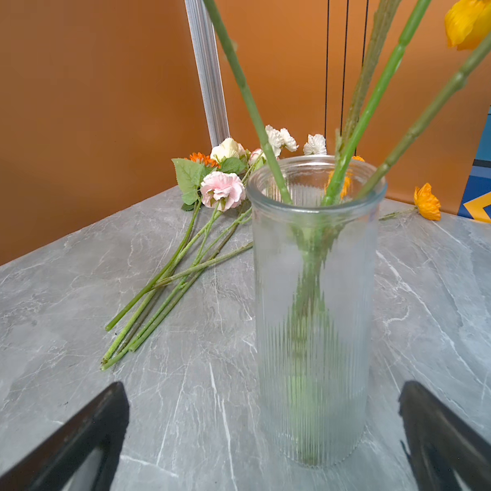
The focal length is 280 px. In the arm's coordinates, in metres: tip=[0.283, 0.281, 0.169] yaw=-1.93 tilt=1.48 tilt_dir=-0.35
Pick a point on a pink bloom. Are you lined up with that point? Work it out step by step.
Pink bloom: pixel (222, 190)
Where the gripper would land, going straight down: below the image
Gap right in the image ≈ -0.078 m
Gap up in the image ≈ 0.397 m
Image right, in the arm's axes = (cos(yaw), sin(yaw)) = (cos(-1.93), sin(-1.93)) = (-0.352, -0.936)
Image up, in the arm's axes = (-sin(yaw), cos(yaw)) = (0.936, -0.352)
Move = gap right × image right + gap up × image up = -0.078 × (-0.352, -0.936) + 0.397 × (0.936, -0.352) = (0.399, -0.067) m
Goal = tip + move = (0.283, 0.281) + (0.399, -0.067) = (0.682, 0.214) m
Distance to move = √(0.399² + (-0.067)²) = 0.405 m
Lined up (within 0.02 m)? 0.405 ≥ 0.02, so no
